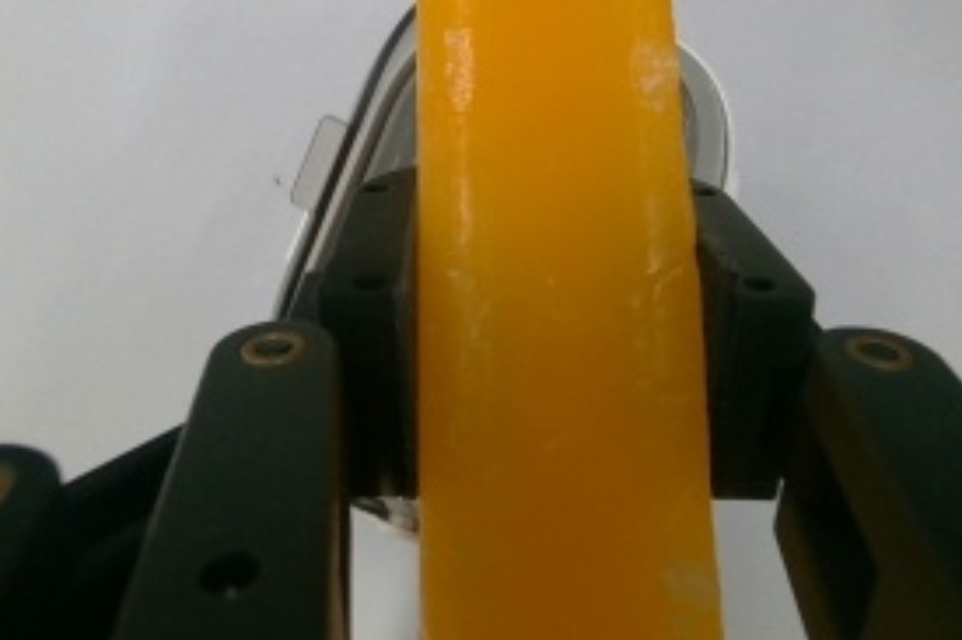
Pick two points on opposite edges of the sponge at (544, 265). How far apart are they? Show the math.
True size ~ 3.2 cm
Edges: (417, 270), (693, 260)
Size in pixels = sqrt((693 - 417)**2 + (270 - 260)**2) = 276 px
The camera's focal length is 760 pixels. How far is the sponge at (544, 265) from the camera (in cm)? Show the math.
Depth = focal length * true size / size in pixels = 760 * 3.2 / 276 = 8.8 cm
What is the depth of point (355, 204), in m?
0.105
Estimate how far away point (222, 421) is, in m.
0.067
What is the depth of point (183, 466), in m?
0.061
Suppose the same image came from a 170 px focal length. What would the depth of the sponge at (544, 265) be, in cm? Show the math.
Depth = focal length * true size / size in pixels = 170 * 3.2 / 276 = 2.0 cm
